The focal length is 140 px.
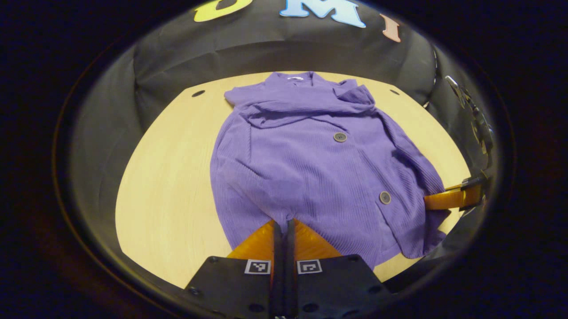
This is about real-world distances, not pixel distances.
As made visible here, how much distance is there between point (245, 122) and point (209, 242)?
230 mm

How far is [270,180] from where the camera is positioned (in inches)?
6.82

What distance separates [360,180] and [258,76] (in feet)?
1.904

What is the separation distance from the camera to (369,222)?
5.15 inches

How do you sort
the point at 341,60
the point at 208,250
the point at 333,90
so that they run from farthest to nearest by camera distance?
the point at 341,60 → the point at 333,90 → the point at 208,250

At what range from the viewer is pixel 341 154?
0.662 feet

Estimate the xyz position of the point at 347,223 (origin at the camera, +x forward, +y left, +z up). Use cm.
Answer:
(13.4, -7.1, -7.7)

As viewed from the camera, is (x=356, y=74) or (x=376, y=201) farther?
(x=356, y=74)

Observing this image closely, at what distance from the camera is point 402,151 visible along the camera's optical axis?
187mm

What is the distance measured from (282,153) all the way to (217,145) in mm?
114

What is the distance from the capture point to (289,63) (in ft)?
1.612

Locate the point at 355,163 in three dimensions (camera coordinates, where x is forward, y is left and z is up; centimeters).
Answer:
(18.8, -10.3, -0.1)

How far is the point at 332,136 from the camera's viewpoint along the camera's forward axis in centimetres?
23.2

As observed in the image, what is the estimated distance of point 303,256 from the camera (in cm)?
7.5

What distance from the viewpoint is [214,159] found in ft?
0.661

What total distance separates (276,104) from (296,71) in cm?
43.0

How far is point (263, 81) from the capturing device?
0.443 m

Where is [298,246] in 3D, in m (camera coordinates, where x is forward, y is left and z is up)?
(0.089, -0.011, -0.071)

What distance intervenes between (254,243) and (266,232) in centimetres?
2.1

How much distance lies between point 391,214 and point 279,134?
0.721 feet

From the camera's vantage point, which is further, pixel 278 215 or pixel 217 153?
pixel 217 153

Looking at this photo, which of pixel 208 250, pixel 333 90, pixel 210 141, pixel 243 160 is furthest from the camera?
pixel 333 90

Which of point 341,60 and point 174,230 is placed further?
point 341,60
